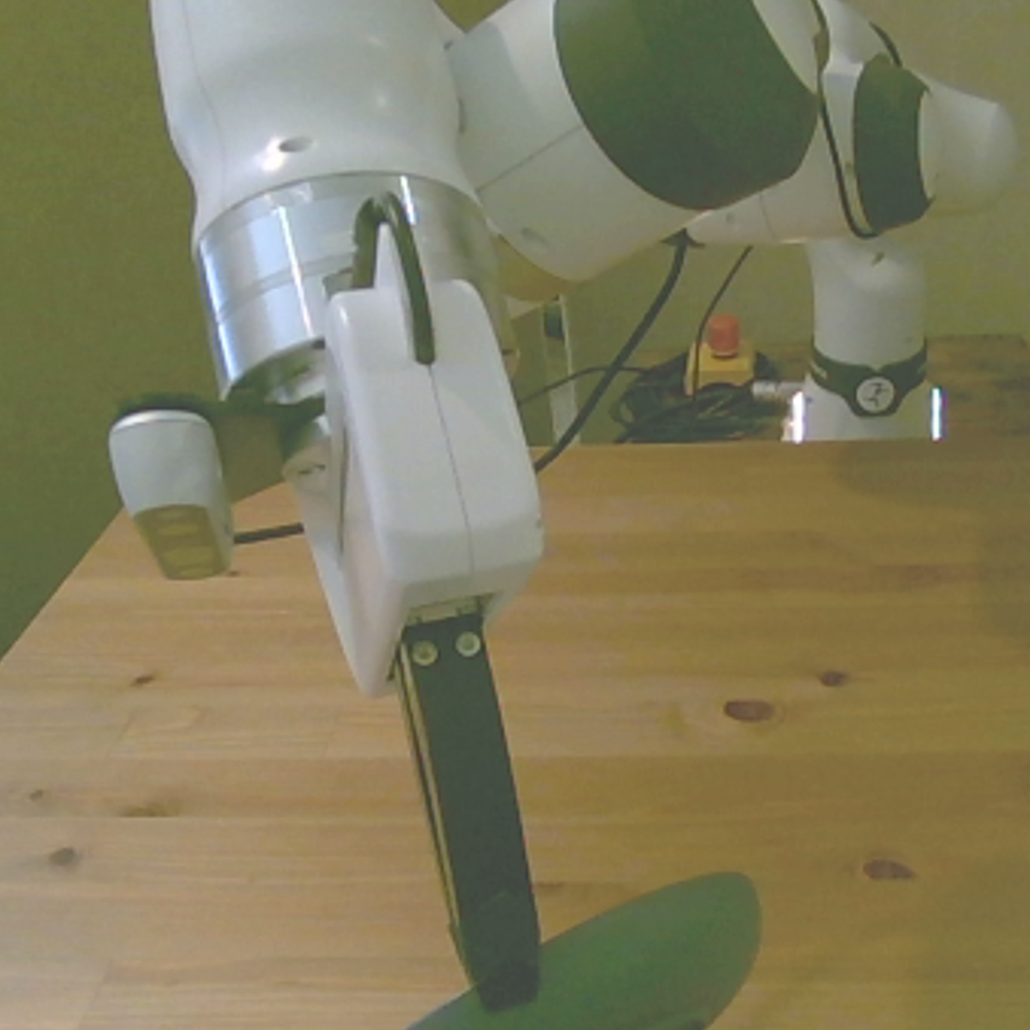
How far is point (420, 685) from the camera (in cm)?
30.6
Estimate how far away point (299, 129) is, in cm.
31.8
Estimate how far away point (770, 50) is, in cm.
35.7
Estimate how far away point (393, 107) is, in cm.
33.1
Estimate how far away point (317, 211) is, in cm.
31.0
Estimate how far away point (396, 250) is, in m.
0.251
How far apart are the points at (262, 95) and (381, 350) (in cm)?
11.8
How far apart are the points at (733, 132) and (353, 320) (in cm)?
15.9
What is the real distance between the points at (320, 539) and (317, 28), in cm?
16.7
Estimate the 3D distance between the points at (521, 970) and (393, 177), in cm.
21.8
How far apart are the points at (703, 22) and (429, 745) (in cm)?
22.4
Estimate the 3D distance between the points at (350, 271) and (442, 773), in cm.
13.4
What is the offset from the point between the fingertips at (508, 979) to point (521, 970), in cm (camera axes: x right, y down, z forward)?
0.4, -0.5, -0.5
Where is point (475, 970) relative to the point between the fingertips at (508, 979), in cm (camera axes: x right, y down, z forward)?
-0.7, -0.6, -0.9
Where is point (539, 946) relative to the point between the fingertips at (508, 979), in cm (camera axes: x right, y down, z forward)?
0.9, -1.0, -0.3
